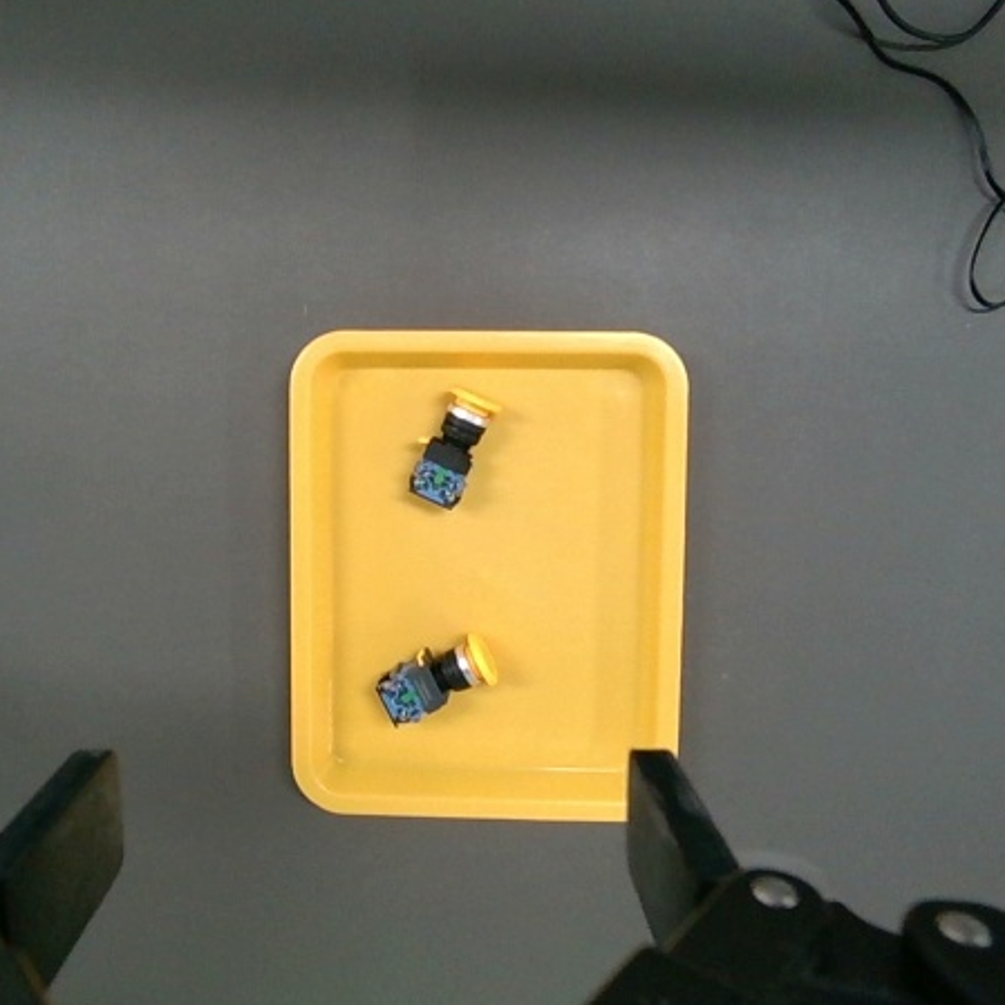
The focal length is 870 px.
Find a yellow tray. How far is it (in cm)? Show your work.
Location: (558, 556)
Edge pixels: (489, 332), (489, 815)
Apparent span = 815 - 332 = 483 px
Physical span ≈ 32.9 cm
Distance = focal length · physical span / apparent span = 870 · 32.9 / 483 = 59.3 cm
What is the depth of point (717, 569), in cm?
60.0
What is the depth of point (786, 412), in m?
0.592
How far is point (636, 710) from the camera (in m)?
0.609
